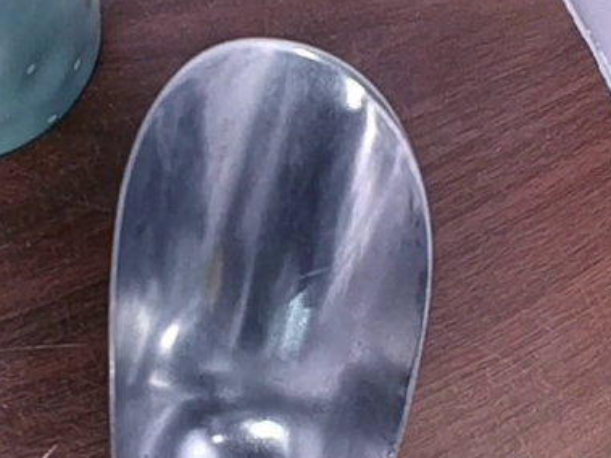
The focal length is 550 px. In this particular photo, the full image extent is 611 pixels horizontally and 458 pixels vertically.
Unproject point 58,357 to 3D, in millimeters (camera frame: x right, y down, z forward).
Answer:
(-63, 33, 127)

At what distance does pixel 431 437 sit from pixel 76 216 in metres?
0.116

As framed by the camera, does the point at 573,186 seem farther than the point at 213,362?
Yes

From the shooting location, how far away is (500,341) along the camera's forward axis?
158 mm

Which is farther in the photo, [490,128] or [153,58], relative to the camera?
[490,128]

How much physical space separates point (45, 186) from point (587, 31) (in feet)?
0.672

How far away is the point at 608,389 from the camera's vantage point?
0.542 ft

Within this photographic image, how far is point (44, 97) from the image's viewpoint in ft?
0.386

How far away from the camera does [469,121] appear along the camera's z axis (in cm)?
16.9

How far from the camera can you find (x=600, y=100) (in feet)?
0.614

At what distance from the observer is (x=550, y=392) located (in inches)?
6.26

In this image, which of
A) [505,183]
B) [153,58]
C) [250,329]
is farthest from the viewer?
[505,183]

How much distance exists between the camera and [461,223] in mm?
161

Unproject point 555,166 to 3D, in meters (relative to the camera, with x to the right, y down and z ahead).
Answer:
(0.086, -0.021, 0.175)

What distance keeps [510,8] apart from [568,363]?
126 millimetres

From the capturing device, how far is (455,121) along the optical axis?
6.59 inches

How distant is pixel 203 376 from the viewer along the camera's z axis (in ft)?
0.305

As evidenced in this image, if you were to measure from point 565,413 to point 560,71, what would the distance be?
0.393 ft

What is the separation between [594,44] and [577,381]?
129 millimetres

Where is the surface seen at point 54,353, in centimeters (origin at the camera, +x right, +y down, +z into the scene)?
(-6.4, 3.2, 12.7)

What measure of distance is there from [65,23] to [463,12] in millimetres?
135

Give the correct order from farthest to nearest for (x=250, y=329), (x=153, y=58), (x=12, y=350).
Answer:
(x=153, y=58) > (x=12, y=350) > (x=250, y=329)

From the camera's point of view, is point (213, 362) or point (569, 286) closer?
point (213, 362)
